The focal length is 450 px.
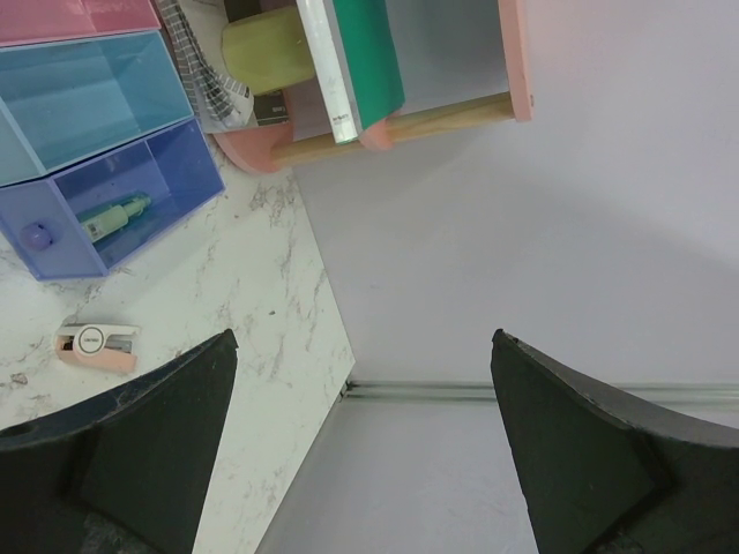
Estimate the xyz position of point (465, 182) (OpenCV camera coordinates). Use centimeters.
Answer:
(14.0, -13.6, 64.3)

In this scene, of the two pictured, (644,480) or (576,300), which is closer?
(644,480)

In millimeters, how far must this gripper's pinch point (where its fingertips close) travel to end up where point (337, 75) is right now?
316

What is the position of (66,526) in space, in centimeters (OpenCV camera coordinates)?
(-4.5, 3.7, 6.7)

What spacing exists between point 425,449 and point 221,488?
0.337 meters

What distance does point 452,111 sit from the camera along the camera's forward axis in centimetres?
50.8

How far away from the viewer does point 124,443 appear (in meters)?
0.081

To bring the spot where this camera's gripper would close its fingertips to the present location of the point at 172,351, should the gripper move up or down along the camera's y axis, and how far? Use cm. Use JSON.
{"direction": "down", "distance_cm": 5.5}

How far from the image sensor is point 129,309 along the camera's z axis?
42.2 cm

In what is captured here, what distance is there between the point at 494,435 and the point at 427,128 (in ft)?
1.582

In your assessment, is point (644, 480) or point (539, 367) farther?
point (539, 367)

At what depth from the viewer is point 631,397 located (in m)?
0.090

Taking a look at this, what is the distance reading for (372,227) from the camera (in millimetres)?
724

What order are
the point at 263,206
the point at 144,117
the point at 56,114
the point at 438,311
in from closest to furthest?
the point at 56,114, the point at 144,117, the point at 263,206, the point at 438,311

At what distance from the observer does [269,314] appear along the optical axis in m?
0.626

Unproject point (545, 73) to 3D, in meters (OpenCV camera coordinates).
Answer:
(0.218, -0.251, 0.549)

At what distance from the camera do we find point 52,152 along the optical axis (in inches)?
14.24

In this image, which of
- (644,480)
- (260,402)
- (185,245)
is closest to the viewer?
(644,480)

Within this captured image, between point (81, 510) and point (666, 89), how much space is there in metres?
0.647

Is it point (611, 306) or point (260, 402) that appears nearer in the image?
point (260, 402)

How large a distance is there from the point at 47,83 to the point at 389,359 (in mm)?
643

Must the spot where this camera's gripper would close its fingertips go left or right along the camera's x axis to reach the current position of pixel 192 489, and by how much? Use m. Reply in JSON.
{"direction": "left", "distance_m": 0.042}

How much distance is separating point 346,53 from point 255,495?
1.712 feet

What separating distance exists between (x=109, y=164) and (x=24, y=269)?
12.2 cm

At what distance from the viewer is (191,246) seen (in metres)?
0.500

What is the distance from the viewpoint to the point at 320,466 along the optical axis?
29.20 inches

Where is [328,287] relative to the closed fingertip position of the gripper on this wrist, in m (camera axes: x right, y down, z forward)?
(-0.066, -0.004, 0.644)
